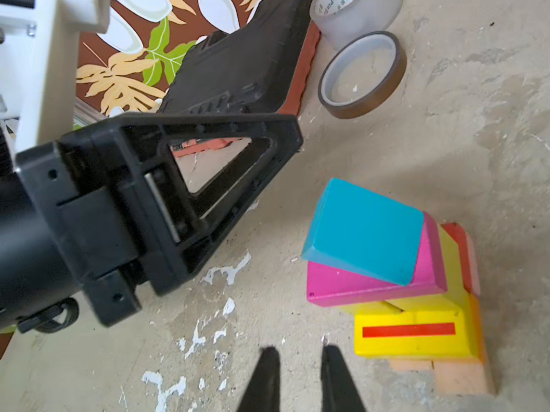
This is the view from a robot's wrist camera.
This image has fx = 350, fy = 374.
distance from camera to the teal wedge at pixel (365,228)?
5.5 in
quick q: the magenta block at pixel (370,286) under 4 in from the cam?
no
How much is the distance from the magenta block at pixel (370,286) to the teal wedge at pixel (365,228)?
1.0 in
